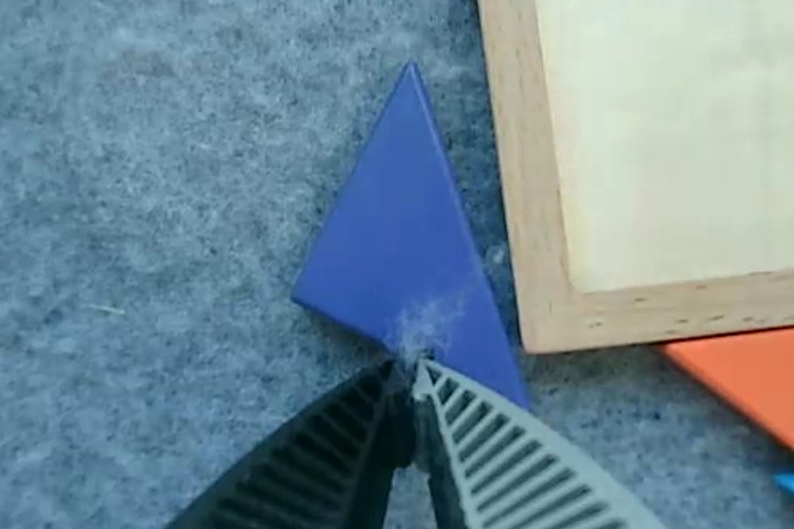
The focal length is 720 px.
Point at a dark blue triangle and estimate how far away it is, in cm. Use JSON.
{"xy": [403, 242], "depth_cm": 12.2}
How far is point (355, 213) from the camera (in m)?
0.123
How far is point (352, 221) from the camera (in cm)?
12.3
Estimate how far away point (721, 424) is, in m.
0.125
